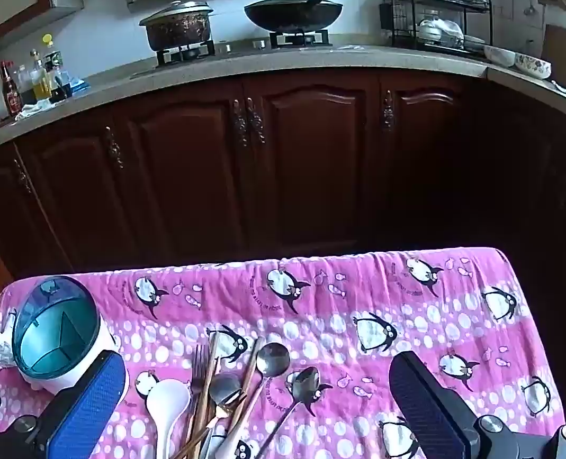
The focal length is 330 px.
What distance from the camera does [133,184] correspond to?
0.986 meters

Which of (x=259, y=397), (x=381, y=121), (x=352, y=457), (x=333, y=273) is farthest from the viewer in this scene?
(x=381, y=121)

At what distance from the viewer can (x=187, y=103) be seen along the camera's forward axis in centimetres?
86.6

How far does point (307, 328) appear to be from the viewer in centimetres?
40.5

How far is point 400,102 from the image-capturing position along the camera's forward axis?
91.5 centimetres

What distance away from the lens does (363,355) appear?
0.373m

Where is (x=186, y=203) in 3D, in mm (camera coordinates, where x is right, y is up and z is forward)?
(-318, 90, 1052)

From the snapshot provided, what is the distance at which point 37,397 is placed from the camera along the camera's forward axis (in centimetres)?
31.4

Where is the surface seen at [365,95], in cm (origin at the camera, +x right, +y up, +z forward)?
(24.9, 40.1, 89.9)

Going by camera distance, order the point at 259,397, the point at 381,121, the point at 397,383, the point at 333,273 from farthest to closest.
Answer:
the point at 381,121, the point at 333,273, the point at 259,397, the point at 397,383

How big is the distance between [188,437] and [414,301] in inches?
12.88

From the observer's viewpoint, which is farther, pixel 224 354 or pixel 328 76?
pixel 328 76

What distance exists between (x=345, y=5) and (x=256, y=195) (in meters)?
0.983

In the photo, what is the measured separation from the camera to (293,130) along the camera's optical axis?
3.112 feet

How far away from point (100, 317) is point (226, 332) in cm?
16.6

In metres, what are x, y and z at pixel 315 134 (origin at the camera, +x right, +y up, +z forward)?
(0.100, 0.289, 0.962)

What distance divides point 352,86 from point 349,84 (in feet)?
0.035

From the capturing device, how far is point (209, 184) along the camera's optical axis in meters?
1.023

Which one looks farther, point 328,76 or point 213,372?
point 328,76

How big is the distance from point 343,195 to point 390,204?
7.11 inches

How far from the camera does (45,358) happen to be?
286mm

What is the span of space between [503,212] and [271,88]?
82.0 cm

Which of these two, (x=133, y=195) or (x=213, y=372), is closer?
(x=213, y=372)
